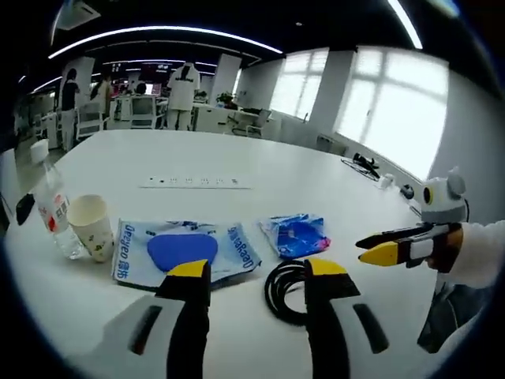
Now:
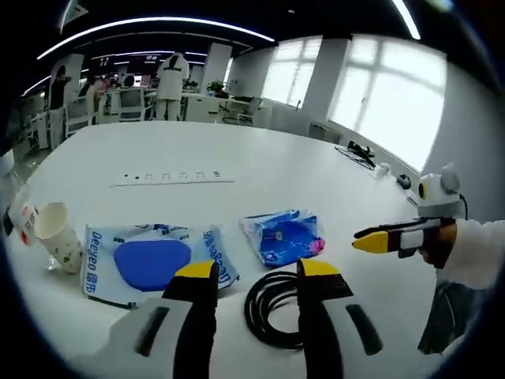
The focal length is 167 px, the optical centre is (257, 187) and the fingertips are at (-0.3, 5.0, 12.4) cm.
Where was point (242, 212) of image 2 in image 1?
[260, 214]
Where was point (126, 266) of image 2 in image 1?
[159, 255]
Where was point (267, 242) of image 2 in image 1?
[282, 237]
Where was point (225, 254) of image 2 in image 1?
[249, 245]
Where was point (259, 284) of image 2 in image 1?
[276, 271]
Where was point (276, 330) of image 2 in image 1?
[291, 309]
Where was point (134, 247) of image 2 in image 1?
[166, 239]
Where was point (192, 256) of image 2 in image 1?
[219, 248]
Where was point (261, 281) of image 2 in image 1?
[277, 269]
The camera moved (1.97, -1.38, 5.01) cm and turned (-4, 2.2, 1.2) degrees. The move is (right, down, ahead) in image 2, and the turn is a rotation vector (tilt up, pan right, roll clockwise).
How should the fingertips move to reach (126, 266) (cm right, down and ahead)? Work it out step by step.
In image 1: (159, 255)
Lens distortion: too large to triangulate
Estimated depth ≈ 14.1 cm
Right of the camera ≈ -16.3 cm
Down from the camera ≈ 9.8 cm
Offset = (right, down, depth) - fingertips = (-16.3, 9.8, 14.1) - (-0.3, 5.0, 12.4) = (-16.0, 4.8, 1.7) cm
Would the fingertips close on that exact spot? no
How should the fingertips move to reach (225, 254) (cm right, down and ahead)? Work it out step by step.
In image 1: (249, 245)
Lens distortion: too large to triangulate
Estimated depth ≈ 19.4 cm
Right of the camera ≈ -4.0 cm
Down from the camera ≈ 8.3 cm
Offset = (right, down, depth) - fingertips = (-4.0, 8.3, 19.4) - (-0.3, 5.0, 12.4) = (-3.7, 3.3, 7.0) cm
Would the fingertips close on that exact spot? no
